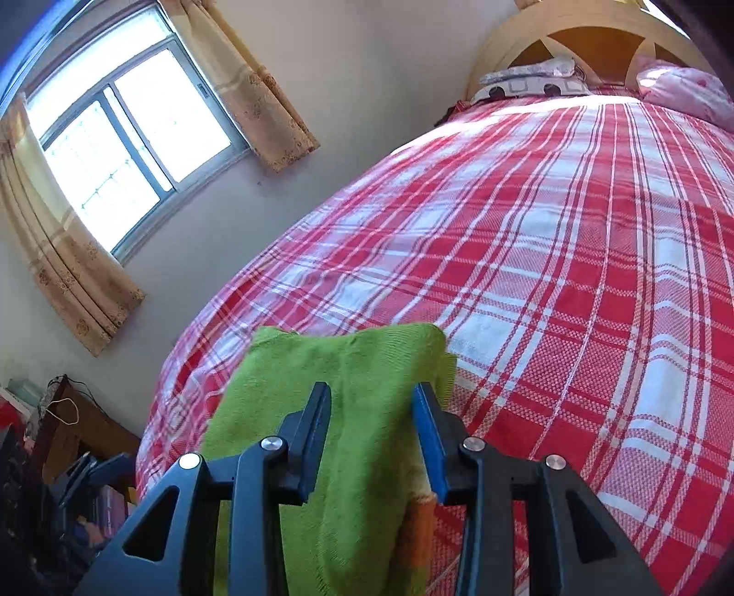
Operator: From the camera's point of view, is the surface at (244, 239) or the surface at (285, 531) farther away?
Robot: Seen from the camera, of the surface at (285, 531) and the surface at (244, 239) the further one is the surface at (244, 239).
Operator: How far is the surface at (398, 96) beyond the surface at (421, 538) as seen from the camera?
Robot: The difference in camera distance, the surface at (398, 96) minus the surface at (421, 538), is 141.0 cm.
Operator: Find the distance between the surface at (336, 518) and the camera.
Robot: In this image, the depth of the surface at (336, 518) is roughly 10.8 cm.
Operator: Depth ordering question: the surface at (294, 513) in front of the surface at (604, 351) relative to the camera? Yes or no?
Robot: Yes
